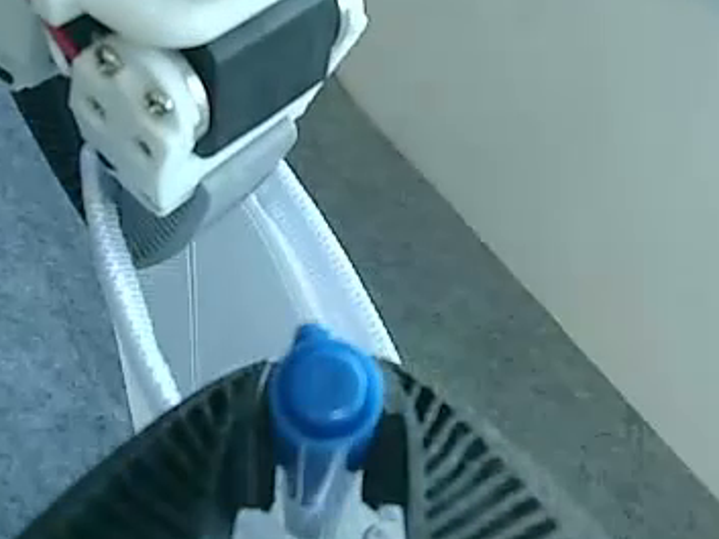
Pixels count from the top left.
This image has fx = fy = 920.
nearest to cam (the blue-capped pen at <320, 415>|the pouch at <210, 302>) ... blue-capped pen
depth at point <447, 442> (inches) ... 4
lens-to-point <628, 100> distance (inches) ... 21
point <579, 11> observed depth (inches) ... 22
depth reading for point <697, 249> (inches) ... 20
